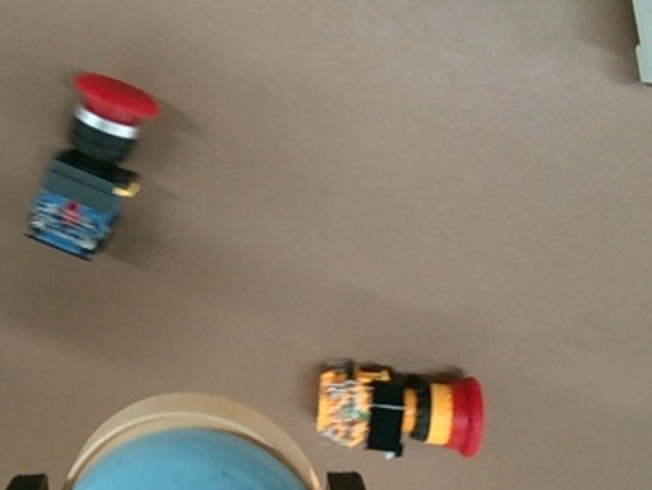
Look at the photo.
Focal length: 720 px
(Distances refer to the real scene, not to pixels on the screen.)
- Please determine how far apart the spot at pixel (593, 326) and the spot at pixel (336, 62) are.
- about 18.1 centimeters
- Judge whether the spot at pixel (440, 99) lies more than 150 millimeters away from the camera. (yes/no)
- yes
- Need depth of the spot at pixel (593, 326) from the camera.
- about 37.2 centimeters
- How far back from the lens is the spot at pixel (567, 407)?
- about 38.3 centimeters
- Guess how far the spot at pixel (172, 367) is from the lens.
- about 36.2 centimeters
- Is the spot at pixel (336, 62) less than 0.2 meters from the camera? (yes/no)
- no
